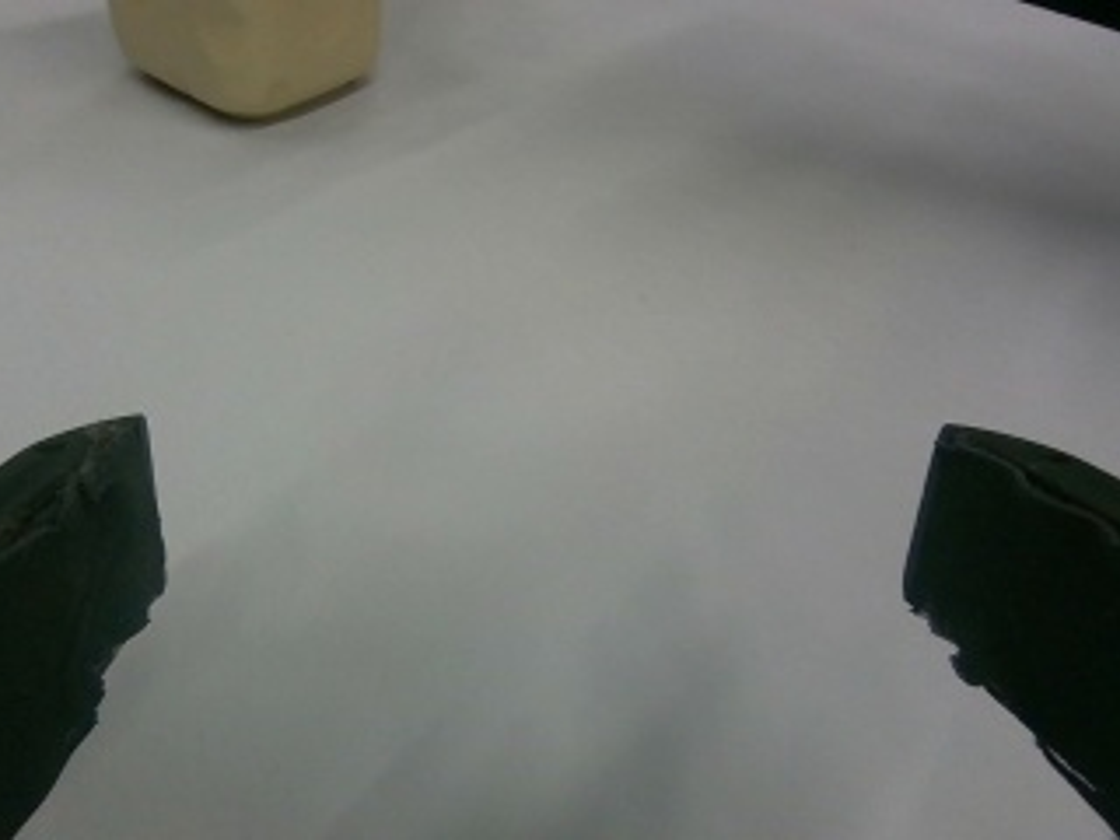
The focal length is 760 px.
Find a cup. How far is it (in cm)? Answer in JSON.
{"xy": [246, 43], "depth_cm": 25.5}
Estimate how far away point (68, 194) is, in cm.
24.1
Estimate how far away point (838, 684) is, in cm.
15.7
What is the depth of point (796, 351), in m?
0.23
